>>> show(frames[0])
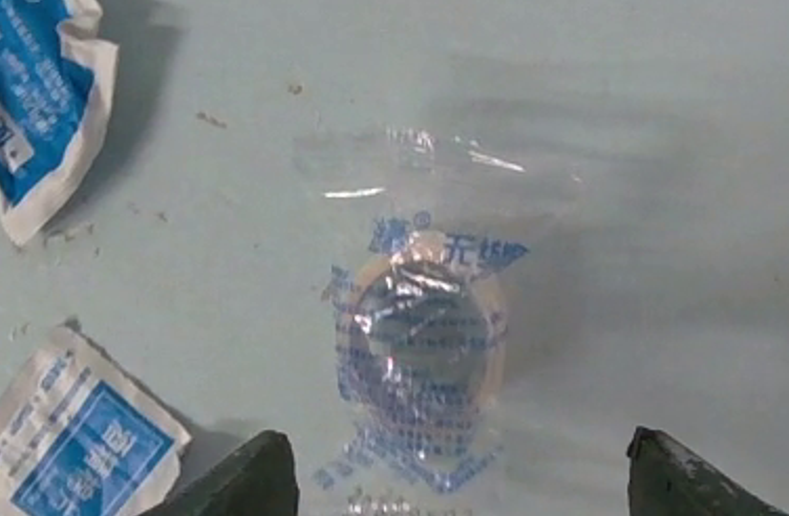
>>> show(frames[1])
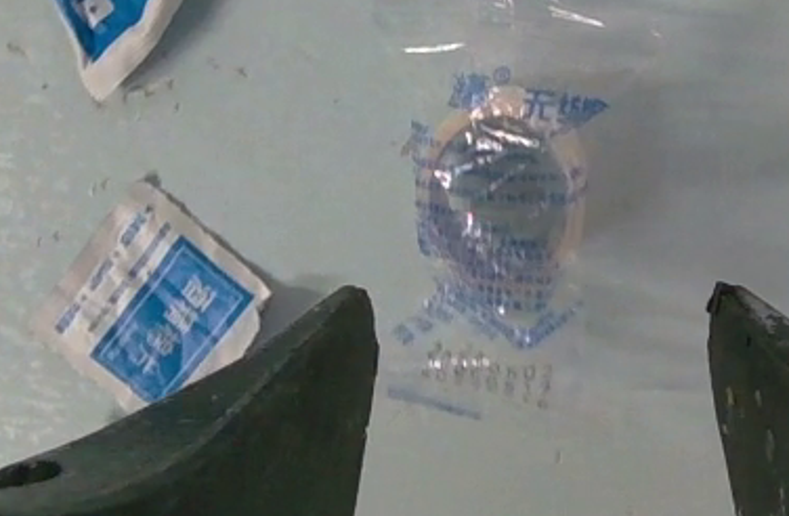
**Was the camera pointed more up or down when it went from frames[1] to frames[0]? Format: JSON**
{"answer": "up"}

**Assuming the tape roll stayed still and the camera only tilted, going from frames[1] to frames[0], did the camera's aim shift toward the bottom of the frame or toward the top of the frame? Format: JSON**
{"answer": "toward the top of the frame"}

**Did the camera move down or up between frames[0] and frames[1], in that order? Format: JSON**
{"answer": "down"}

